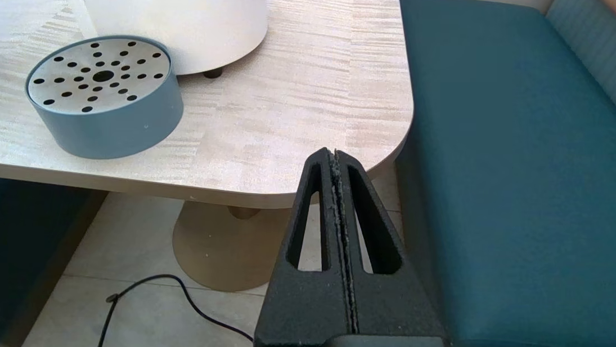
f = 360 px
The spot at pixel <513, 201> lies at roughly 0.70 m from the camera.
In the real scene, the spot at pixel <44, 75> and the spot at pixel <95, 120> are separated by 0.08 m, point to point.
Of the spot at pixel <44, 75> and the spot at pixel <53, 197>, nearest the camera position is the spot at pixel <44, 75>.
